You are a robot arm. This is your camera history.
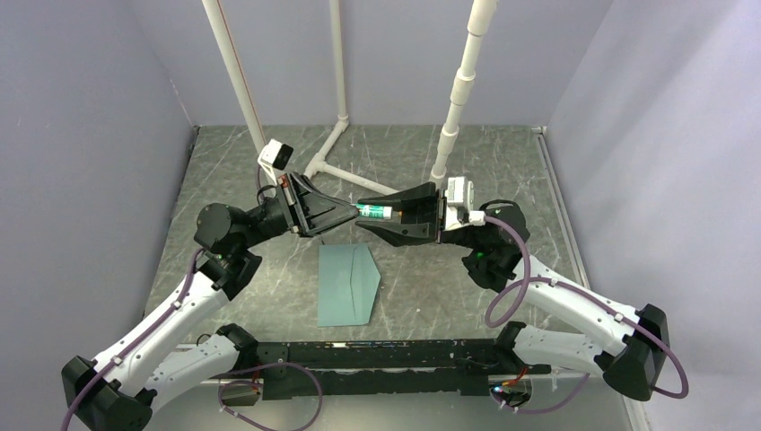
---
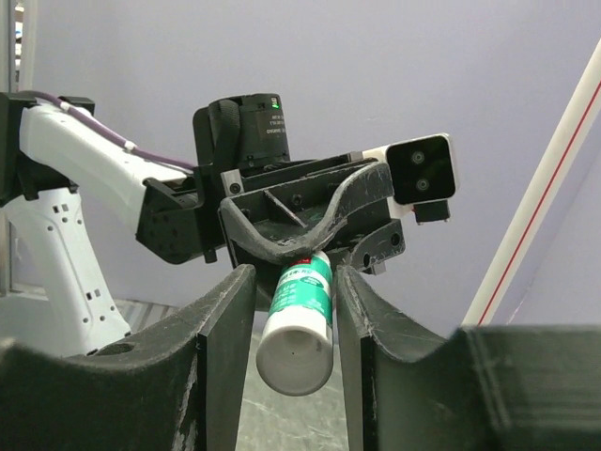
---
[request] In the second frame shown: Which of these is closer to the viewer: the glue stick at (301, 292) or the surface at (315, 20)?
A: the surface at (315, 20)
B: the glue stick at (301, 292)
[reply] B
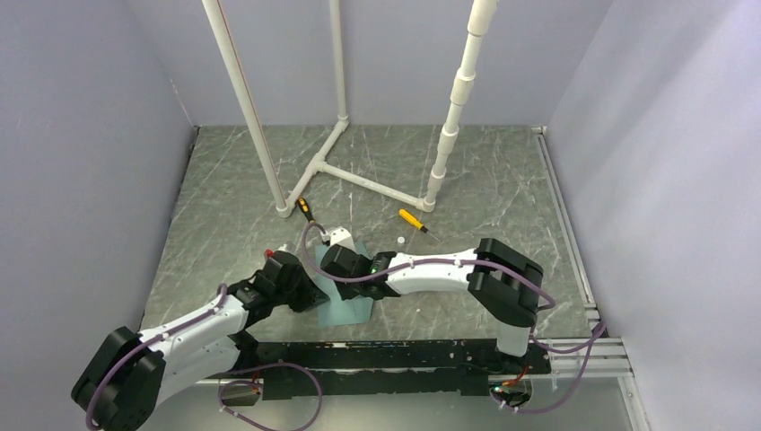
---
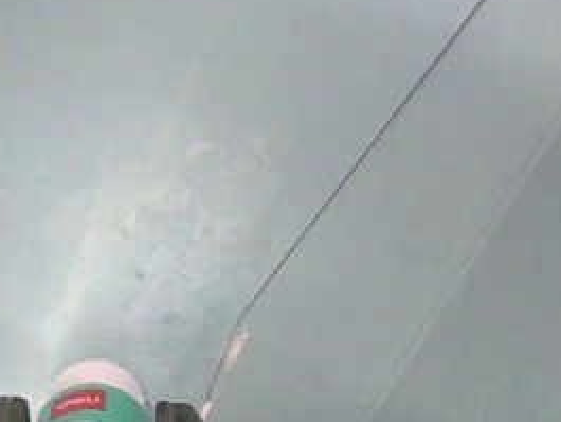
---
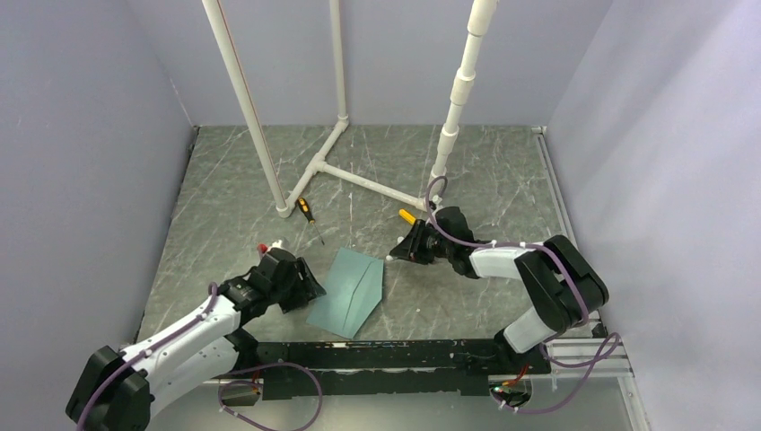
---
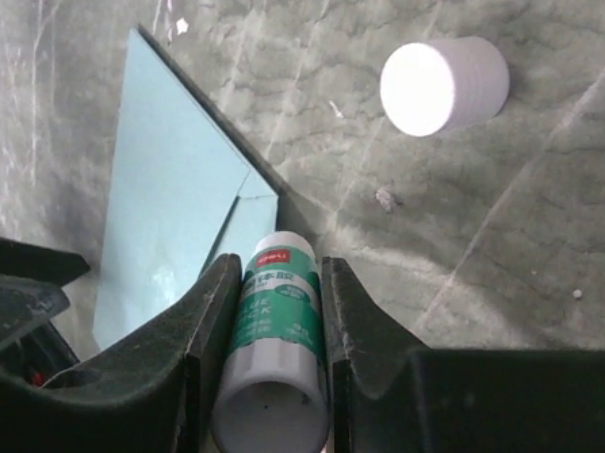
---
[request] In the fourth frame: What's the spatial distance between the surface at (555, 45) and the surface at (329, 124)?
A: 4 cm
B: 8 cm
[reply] A
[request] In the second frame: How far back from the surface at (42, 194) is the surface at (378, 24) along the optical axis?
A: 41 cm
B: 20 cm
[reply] B
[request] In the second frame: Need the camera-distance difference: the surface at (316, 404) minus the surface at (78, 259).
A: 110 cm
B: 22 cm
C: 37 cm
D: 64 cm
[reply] B
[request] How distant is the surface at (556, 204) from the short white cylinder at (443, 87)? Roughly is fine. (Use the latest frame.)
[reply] 4 cm
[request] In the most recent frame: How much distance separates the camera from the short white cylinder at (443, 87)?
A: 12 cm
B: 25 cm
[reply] A
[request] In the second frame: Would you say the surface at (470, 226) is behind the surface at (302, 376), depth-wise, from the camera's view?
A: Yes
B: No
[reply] A
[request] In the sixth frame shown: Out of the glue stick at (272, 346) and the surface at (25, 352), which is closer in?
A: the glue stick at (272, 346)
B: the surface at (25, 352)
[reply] A
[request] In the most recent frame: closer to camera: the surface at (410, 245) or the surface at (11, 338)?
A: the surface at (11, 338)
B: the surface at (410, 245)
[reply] B
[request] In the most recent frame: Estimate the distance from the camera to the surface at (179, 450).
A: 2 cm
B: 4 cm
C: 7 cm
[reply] C
